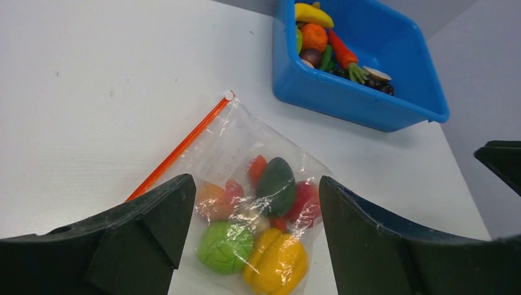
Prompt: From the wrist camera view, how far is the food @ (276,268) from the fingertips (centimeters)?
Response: 21.7

